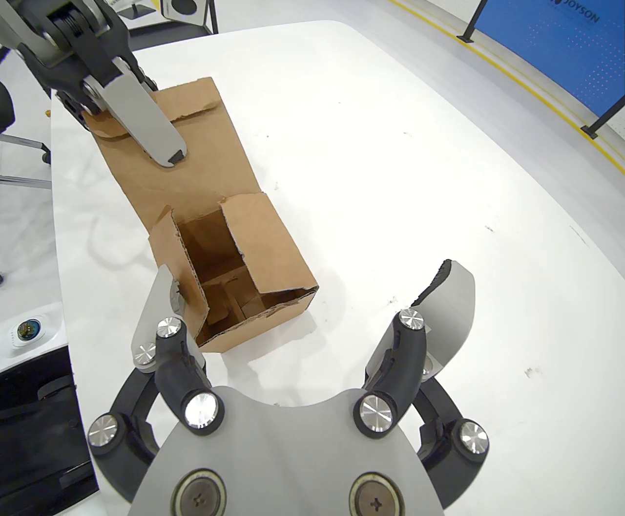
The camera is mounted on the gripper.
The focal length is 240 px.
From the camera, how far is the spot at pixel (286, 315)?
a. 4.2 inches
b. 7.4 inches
b.

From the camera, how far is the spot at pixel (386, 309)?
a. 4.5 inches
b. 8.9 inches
b.

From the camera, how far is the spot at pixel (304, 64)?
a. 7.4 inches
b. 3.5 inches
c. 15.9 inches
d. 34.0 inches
c.

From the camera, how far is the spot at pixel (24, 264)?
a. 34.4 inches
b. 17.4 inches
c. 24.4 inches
a.

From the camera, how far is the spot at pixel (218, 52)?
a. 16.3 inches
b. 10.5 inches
a.

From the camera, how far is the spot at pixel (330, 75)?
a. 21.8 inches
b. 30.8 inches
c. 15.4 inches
c.

